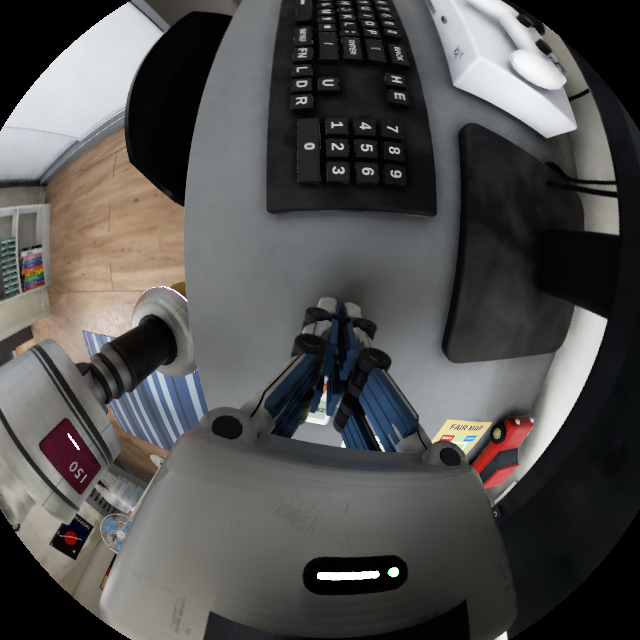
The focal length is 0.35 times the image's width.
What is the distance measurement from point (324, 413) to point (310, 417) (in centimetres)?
1.6

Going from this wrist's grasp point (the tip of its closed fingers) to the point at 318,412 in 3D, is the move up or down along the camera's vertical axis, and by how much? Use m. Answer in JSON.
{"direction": "down", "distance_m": 0.079}

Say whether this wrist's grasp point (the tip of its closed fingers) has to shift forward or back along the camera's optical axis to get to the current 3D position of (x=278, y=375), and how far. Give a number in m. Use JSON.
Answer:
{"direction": "back", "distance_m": 0.073}

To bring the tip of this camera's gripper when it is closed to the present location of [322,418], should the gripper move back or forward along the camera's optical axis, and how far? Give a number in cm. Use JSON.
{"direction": "forward", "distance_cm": 6.9}

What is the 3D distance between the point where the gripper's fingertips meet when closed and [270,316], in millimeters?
79

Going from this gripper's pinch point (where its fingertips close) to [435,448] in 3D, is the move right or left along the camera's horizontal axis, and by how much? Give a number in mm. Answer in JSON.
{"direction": "right", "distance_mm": 26}

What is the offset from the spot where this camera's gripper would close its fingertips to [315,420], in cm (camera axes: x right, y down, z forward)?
(-1.3, 9.1, 7.1)

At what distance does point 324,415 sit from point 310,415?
0.014 metres

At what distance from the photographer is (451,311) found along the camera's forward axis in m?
0.185

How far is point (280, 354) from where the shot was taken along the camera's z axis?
21.5 centimetres

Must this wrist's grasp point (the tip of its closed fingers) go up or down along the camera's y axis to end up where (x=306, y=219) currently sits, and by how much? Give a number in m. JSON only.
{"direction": "up", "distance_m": 0.098}

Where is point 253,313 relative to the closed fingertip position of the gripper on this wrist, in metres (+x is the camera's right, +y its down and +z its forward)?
(-0.070, -0.021, 0.054)

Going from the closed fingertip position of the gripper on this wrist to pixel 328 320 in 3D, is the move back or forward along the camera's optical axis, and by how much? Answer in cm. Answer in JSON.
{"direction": "back", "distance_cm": 2.6}

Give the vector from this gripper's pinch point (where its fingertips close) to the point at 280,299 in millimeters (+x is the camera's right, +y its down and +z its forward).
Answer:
(-43, -33, 49)

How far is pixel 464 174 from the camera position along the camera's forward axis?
0.140m

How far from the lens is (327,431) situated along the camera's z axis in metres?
0.248

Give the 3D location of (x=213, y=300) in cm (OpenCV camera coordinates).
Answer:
(-10.3, -1.9, 19.9)

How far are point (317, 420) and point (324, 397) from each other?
33 mm

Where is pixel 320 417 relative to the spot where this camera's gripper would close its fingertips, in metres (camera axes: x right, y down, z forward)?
(-0.008, 0.086, 0.069)

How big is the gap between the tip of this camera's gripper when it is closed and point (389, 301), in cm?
7.7
